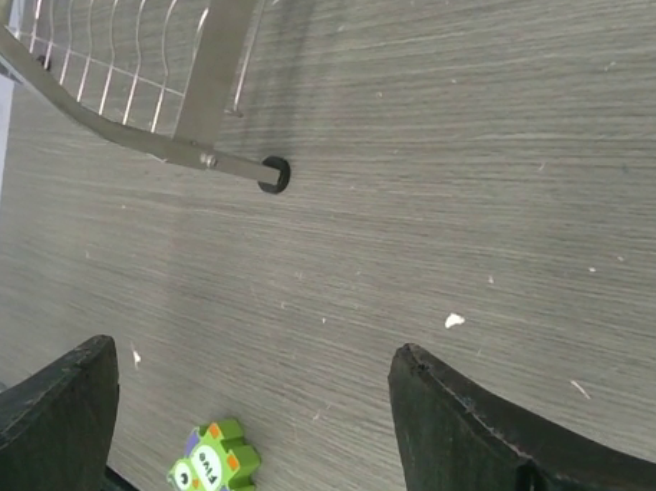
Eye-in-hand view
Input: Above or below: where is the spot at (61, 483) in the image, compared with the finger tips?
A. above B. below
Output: B.
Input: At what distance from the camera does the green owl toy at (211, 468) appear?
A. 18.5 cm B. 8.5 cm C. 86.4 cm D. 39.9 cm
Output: D.
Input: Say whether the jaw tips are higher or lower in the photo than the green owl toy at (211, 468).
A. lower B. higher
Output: B.
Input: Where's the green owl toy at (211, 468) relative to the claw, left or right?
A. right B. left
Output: B.
